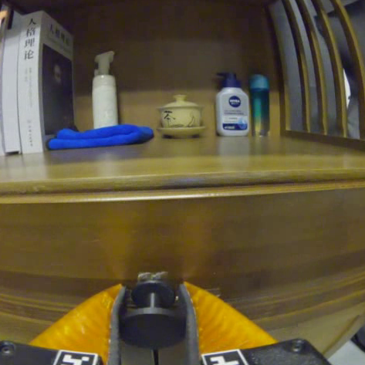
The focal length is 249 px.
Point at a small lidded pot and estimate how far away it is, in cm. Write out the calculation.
Location: (180, 115)
Edges: (159, 116), (203, 117)
Size in pixels = √((203 − 159)² + (117 − 116)²) = 44 px
Real size ≈ 7.1 cm
Distance from the camera = focal length × real size / size in pixels = 249 × 7.1 / 44 = 40.2 cm
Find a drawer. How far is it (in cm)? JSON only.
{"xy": [157, 246], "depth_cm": 13.2}
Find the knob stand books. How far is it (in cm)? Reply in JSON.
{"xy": [30, 85], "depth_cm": 29.3}
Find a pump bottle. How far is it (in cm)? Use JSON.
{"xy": [105, 92], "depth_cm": 39.9}
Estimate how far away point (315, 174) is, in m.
0.128
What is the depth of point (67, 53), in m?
0.383
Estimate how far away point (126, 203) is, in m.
0.125
